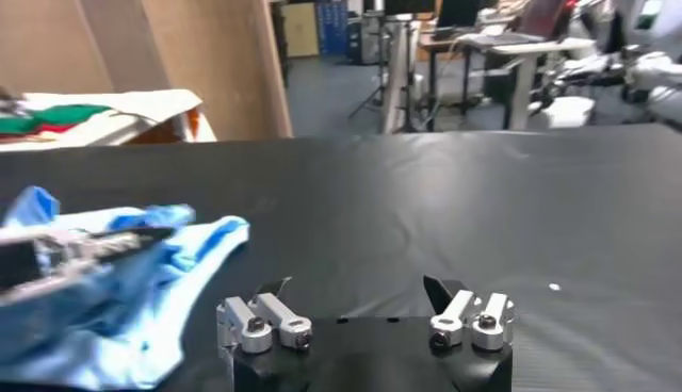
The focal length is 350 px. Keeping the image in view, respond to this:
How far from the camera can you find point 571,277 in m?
0.30

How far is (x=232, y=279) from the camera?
33.5cm

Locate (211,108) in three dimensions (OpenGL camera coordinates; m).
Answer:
(-0.720, 0.506, -1.917)

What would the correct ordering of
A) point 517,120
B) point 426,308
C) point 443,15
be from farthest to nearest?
point 443,15
point 517,120
point 426,308

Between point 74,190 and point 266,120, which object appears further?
point 266,120

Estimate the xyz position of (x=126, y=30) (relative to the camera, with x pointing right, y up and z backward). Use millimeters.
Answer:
(-1079, 847, -1729)

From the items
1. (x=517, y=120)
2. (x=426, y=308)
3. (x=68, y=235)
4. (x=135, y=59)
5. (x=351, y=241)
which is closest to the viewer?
(x=68, y=235)

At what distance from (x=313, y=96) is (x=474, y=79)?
1857 mm

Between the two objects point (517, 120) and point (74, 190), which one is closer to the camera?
point (74, 190)

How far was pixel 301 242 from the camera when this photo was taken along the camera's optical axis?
0.38 m

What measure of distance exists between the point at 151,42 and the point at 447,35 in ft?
5.57

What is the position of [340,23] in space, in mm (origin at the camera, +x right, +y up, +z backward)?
(-38, 3087, -6106)

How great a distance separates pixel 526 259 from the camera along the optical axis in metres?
0.32

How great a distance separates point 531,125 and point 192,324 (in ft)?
9.04

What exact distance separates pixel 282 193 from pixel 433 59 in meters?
1.88

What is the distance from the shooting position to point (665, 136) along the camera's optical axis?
520 mm

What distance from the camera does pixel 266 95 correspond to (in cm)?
201.4

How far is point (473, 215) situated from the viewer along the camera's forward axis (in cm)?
39.0

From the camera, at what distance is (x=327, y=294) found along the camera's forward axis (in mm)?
307

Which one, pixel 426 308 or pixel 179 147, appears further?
pixel 179 147

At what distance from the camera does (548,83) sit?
5.585 feet

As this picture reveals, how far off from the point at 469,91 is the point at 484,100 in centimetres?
18.7

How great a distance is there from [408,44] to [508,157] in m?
1.82
